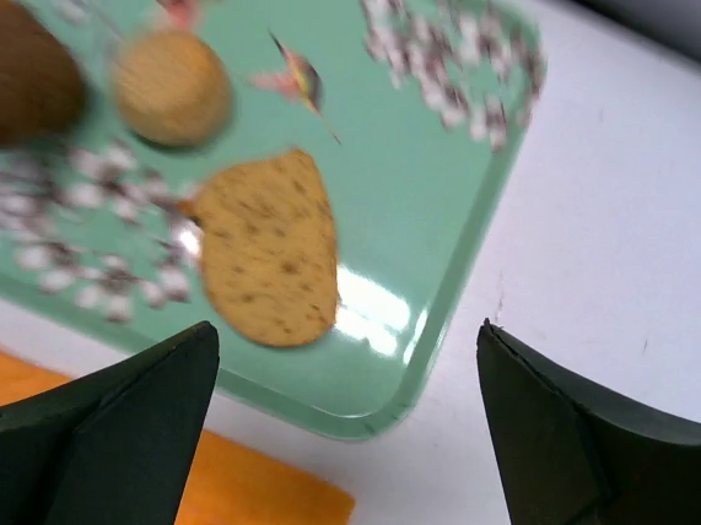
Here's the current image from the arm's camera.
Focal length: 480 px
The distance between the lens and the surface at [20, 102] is 24.9 cm.
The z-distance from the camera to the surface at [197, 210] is 27.6 cm.
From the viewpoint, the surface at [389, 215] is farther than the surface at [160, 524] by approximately 20.2 cm.
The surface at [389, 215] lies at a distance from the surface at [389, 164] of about 3.4 cm.
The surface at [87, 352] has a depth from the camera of 28.6 cm.
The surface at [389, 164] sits 31.7 cm from the camera.
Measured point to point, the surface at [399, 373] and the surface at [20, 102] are 25.1 cm apart.
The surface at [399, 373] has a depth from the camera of 29.5 cm.
